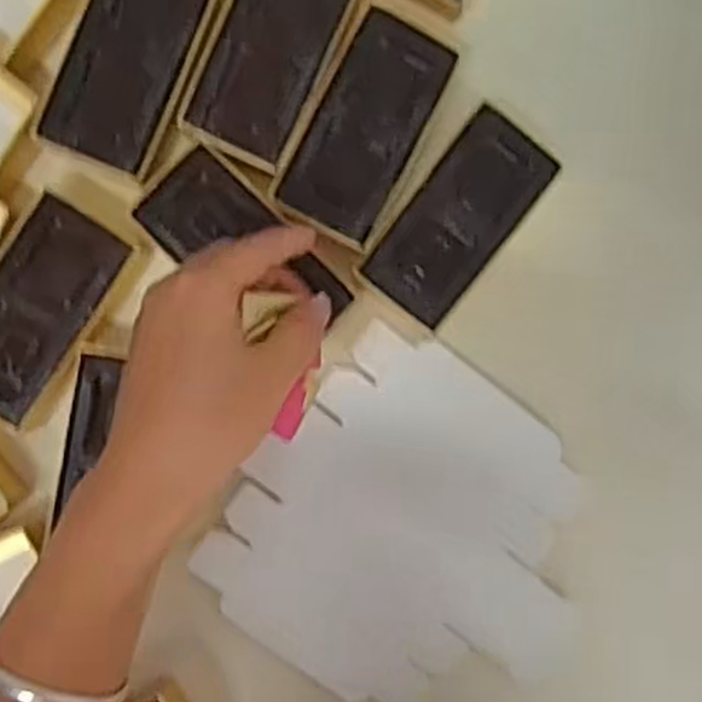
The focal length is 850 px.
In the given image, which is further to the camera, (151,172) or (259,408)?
(151,172)

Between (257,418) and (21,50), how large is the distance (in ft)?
0.796

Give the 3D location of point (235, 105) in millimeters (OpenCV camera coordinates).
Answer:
(-57, -123, 461)

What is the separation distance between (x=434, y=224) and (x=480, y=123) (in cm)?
5.7

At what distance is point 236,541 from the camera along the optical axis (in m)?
0.471

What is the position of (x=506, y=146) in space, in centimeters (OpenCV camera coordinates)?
(8.2, -10.5, 44.9)

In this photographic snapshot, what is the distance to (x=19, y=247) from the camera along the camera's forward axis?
0.458 metres

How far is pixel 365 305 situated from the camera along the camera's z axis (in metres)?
0.473

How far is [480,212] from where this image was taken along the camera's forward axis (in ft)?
1.468

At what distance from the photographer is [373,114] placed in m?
0.459

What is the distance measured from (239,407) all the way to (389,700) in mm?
234

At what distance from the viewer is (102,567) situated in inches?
12.45

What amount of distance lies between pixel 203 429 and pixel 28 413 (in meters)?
0.162

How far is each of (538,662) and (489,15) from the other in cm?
36.6

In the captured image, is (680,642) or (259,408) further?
(680,642)

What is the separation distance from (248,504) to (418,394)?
0.112 metres

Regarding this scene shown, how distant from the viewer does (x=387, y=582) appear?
47.5cm

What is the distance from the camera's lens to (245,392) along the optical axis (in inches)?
13.29

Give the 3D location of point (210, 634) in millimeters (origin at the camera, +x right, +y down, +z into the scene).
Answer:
(-79, 161, 476)

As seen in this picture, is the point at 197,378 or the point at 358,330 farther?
the point at 358,330

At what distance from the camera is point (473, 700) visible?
469mm
